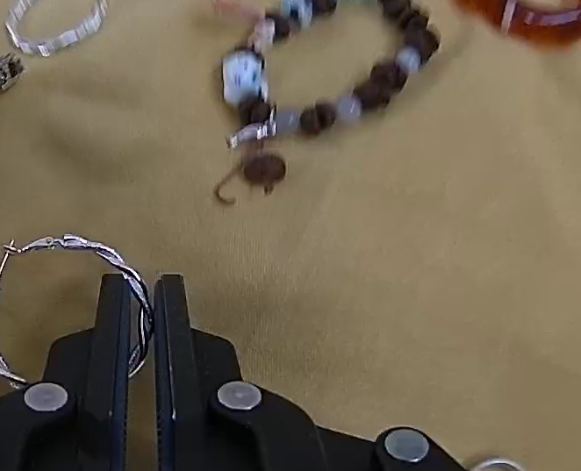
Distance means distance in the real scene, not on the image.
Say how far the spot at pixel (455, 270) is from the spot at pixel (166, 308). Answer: 7.5 centimeters.
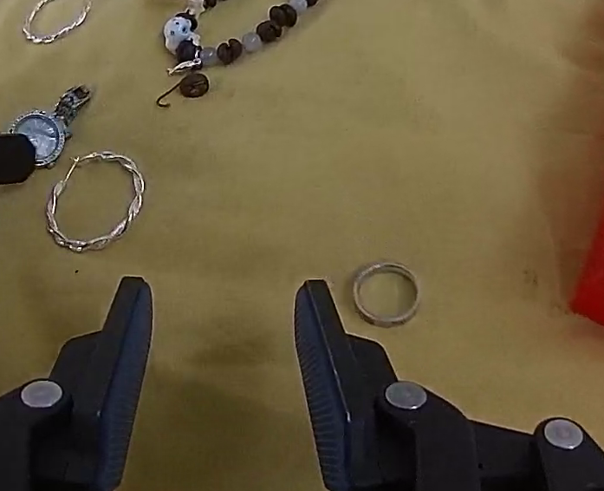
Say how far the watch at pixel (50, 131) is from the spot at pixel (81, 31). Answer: 6.1 centimeters.
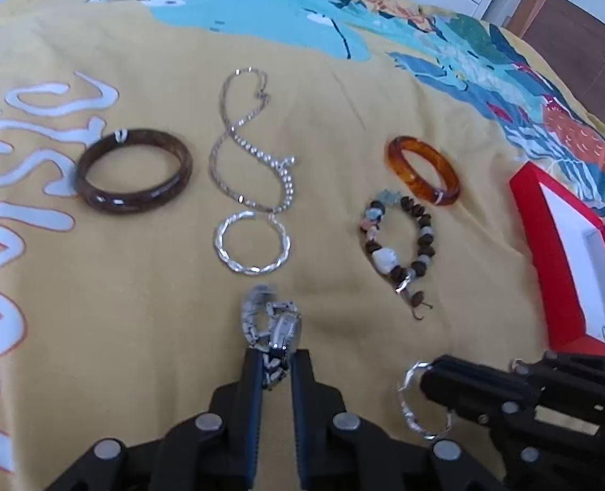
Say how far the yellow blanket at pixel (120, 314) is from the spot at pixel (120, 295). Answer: 1.0 centimeters.
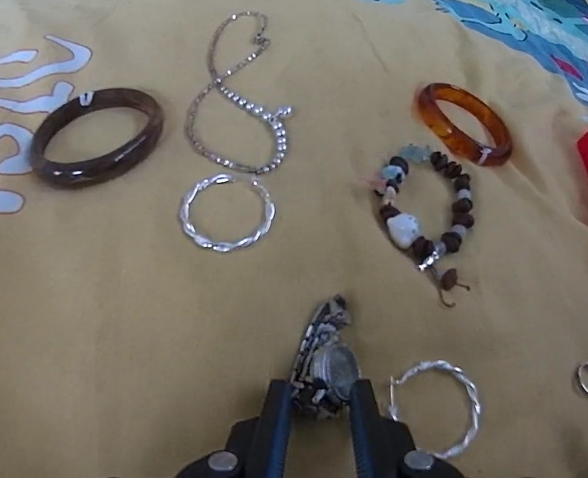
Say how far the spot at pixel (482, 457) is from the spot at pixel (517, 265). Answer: 10.3 centimeters.
